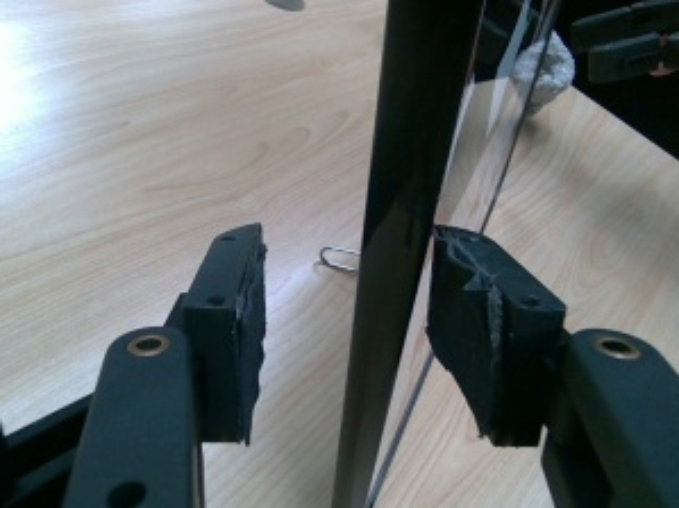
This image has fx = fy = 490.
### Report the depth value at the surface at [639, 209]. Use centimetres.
47.1

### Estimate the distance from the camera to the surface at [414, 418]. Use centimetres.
25.8

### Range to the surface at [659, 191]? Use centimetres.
50.6

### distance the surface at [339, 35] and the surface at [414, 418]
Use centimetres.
38.2

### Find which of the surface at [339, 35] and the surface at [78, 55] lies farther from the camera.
surface at [339, 35]

